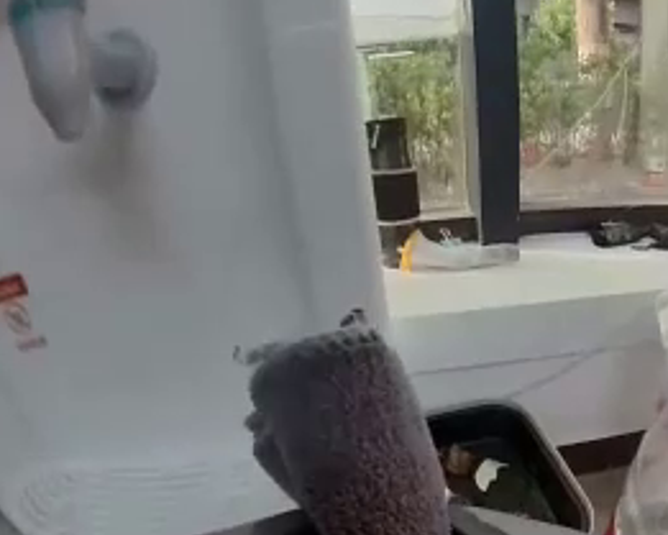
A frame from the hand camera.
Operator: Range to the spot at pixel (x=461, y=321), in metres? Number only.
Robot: 0.492
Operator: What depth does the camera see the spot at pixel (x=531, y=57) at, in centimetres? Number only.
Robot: 74.2
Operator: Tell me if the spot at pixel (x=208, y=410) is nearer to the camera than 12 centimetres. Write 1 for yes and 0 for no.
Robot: 0
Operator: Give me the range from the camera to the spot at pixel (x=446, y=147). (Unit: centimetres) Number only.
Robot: 75.4
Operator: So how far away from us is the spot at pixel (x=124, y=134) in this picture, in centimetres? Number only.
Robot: 16.0
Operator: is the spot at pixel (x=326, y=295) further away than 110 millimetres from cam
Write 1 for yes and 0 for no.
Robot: 1
